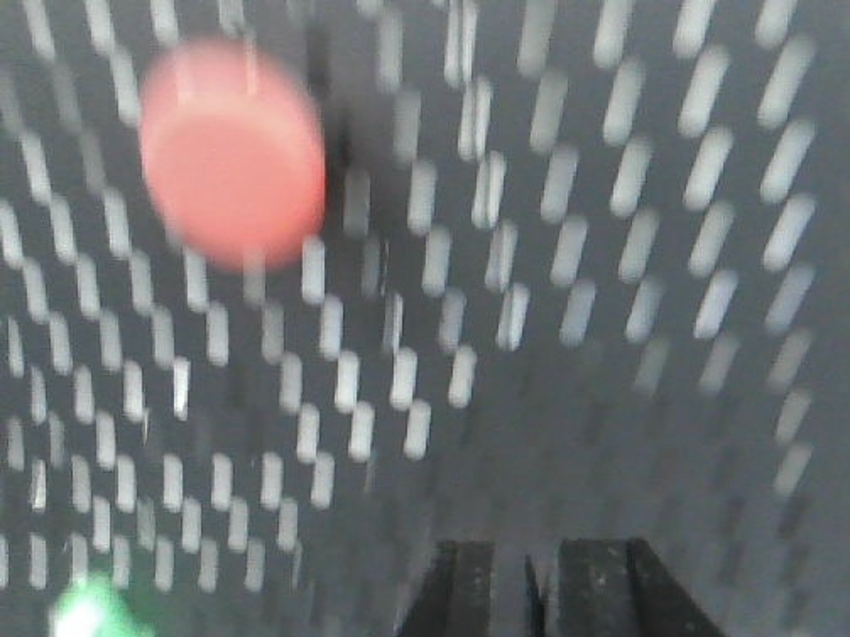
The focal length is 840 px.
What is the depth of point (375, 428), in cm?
22.1
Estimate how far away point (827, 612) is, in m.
0.221
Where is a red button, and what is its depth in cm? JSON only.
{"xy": [234, 151], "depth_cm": 17.1}
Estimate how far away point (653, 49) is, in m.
0.164
